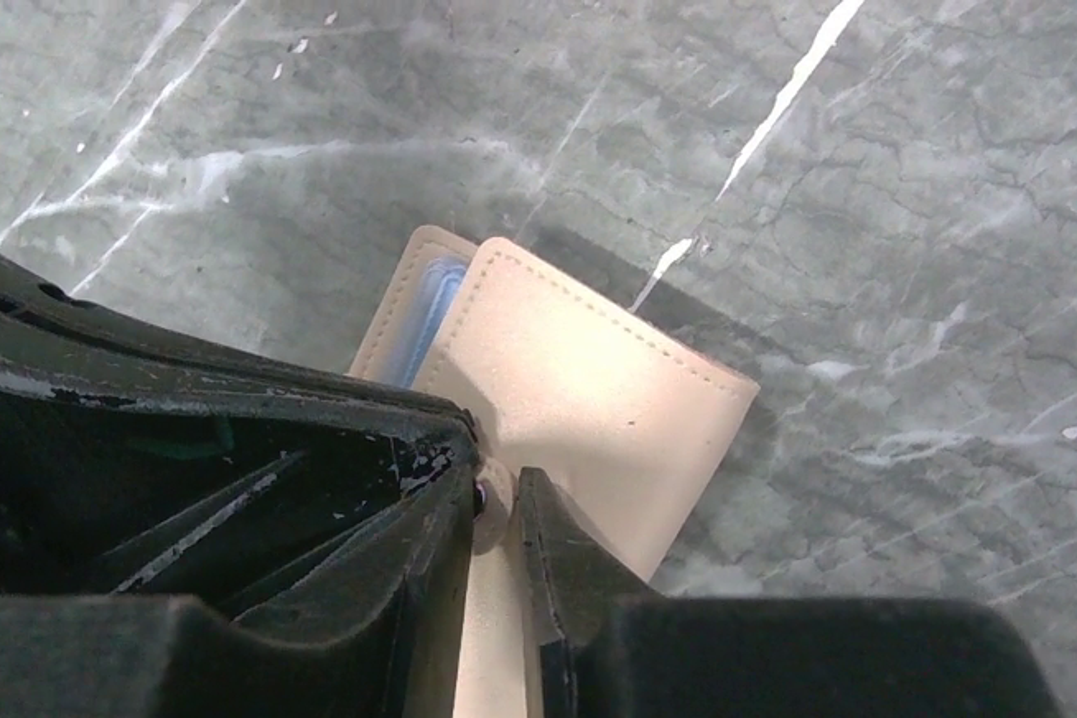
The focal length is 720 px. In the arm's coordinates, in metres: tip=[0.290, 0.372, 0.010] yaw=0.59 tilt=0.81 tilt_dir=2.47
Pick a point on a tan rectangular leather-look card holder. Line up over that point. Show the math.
Tan rectangular leather-look card holder: at (605, 404)
Going straight down, the gripper lands at: (492, 481)
Offset right in the picture ≈ 0.023 m
Offset up in the picture ≈ 0.017 m
Picture right, in the arm's axes = (cos(yaw), sin(yaw)) = (cos(0.59), sin(0.59)) = (0.831, 0.556)
Picture up, in the arm's axes = (-sin(yaw), cos(yaw)) = (-0.556, 0.831)
Move = offset right * picture right + offset up * picture up = 0.023 * (0.831, 0.556) + 0.017 * (-0.556, 0.831) = (0.010, 0.027) m
Target = tip + move = (0.290, 0.372) + (0.010, 0.027) = (0.300, 0.399) m
Length of the move = sqrt(0.010^2 + 0.027^2) = 0.029 m
Lined up before moving (within 0.02 m)? 0.029 >= 0.02, so no
